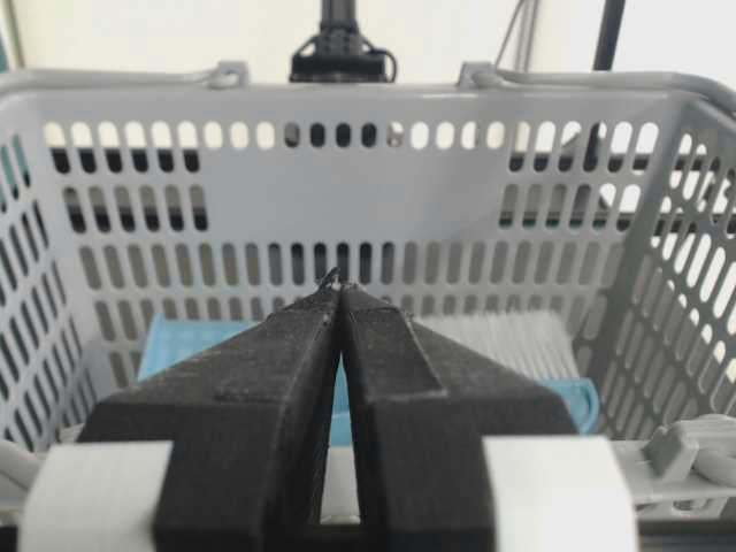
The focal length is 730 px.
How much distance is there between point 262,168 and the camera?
47.8 centimetres

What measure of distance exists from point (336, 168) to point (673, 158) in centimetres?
21.5

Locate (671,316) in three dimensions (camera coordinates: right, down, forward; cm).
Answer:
(19.9, 2.9, 46.0)

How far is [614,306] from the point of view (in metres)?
0.540

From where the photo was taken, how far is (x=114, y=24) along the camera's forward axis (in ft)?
3.310

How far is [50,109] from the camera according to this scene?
17.02 inches

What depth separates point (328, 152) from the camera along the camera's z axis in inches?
18.64

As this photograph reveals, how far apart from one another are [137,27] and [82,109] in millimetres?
641

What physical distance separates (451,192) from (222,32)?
0.637 meters

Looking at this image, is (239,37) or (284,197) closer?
(284,197)

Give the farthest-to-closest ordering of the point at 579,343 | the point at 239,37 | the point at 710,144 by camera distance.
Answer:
the point at 239,37
the point at 579,343
the point at 710,144

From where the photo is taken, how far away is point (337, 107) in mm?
446

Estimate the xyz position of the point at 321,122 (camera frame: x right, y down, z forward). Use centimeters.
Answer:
(-2.1, -9.2, 45.4)

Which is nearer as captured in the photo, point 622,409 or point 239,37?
point 622,409

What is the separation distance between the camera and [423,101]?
1.451 ft

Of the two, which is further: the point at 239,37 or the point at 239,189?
the point at 239,37

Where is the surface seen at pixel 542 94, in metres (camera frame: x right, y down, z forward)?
(0.113, -0.106, 0.440)

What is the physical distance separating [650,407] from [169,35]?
2.690 feet

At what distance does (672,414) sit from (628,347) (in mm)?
75

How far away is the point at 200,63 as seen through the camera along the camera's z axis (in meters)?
1.038

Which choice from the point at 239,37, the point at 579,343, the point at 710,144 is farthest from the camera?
the point at 239,37

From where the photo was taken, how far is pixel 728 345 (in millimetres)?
399

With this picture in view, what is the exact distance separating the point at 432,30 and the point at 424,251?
1.932 feet
